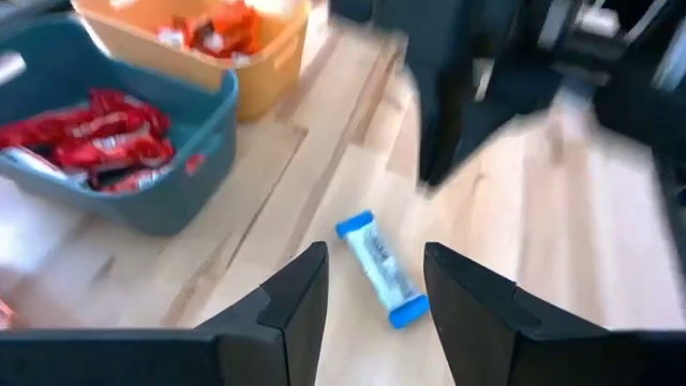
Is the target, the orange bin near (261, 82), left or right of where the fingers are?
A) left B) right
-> A) left
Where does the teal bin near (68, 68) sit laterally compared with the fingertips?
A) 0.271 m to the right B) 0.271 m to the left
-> B) 0.271 m to the left
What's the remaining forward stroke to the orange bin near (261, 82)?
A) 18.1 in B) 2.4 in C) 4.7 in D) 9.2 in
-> D) 9.2 in
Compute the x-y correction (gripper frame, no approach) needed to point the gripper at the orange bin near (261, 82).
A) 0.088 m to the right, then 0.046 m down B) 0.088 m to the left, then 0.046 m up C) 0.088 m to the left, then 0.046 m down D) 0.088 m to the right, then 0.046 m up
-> B) 0.088 m to the left, then 0.046 m up
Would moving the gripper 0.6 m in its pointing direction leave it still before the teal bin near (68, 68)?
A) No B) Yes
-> A) No
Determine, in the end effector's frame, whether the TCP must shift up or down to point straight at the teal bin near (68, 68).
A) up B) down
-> A) up
